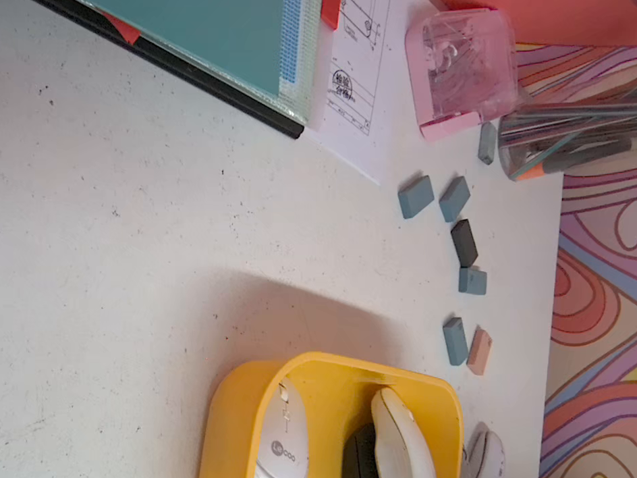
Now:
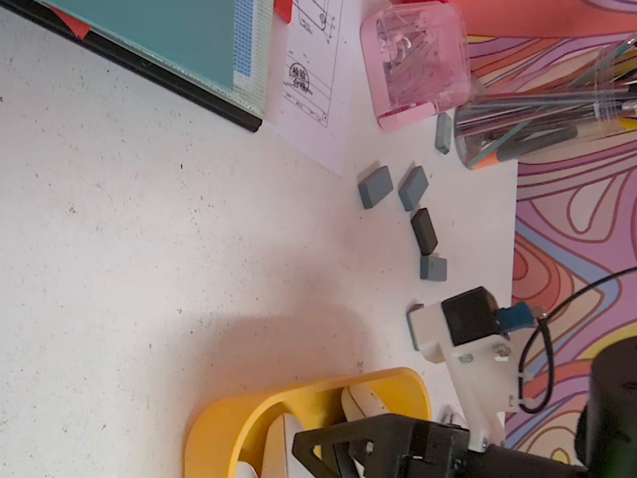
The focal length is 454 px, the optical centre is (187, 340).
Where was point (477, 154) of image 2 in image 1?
[521, 166]
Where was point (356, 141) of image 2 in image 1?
[398, 149]
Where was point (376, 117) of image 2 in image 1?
[418, 125]
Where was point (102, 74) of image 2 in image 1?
[149, 79]
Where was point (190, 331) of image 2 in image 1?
[225, 337]
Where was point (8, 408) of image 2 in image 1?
[47, 406]
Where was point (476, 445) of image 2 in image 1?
moved
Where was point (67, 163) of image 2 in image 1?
[111, 166]
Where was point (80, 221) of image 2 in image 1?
[122, 224]
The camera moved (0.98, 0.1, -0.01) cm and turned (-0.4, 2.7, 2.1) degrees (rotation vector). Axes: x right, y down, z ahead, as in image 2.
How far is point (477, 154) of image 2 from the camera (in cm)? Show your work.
In image 1: (521, 166)
Lens distortion: small, but non-square pixels can throw off triangulation
Depth by eye ≈ 57.0 cm
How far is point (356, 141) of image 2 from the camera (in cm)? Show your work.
In image 1: (398, 149)
Lens distortion: small, but non-square pixels can throw off triangulation
Depth by eye ≈ 44.2 cm
